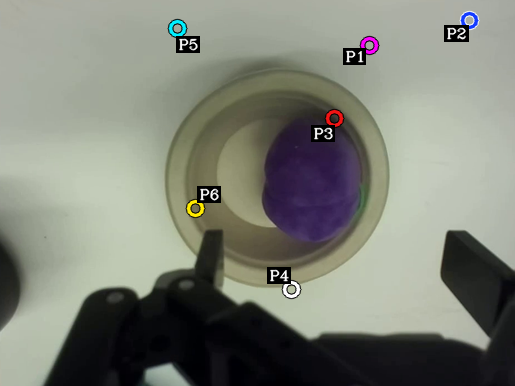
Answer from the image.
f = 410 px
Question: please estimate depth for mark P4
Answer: 354 millimetres.

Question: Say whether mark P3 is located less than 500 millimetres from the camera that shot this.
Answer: Yep.

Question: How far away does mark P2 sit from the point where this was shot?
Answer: 295 millimetres.

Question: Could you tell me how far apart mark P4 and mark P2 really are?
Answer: 249 millimetres.

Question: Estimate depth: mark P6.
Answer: 297 millimetres.

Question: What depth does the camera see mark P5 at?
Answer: 284 millimetres.

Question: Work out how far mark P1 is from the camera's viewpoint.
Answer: 296 millimetres.

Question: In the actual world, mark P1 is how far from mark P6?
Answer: 173 millimetres.

